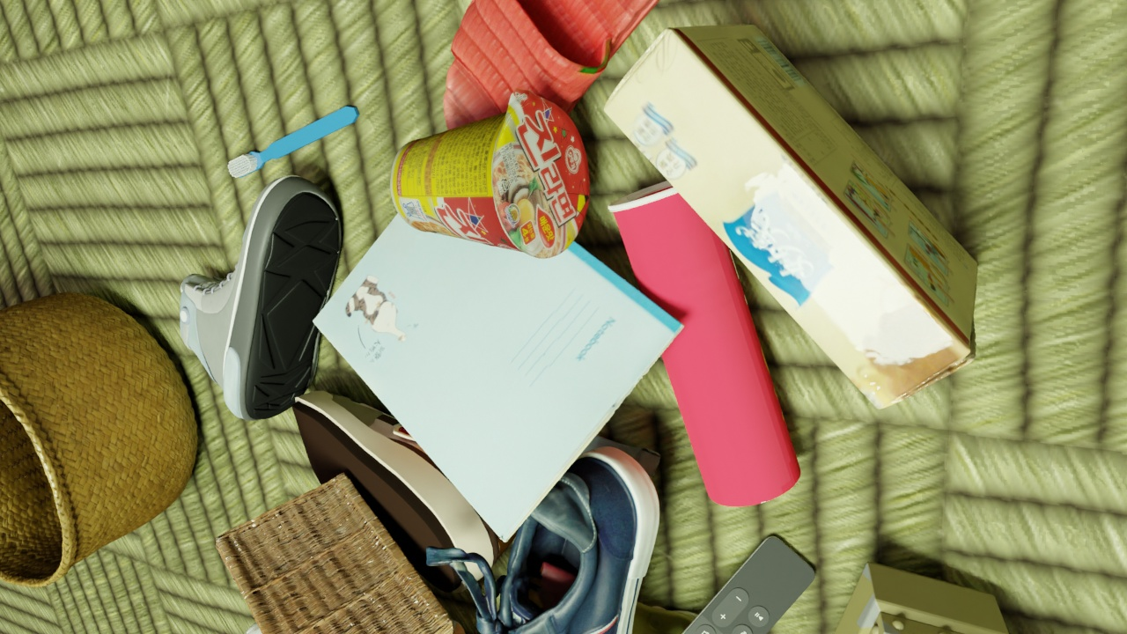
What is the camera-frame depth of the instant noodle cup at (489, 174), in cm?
55.0
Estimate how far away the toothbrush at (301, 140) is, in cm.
71.4
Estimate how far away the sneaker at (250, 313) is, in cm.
76.1
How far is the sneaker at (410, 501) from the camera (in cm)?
73.2
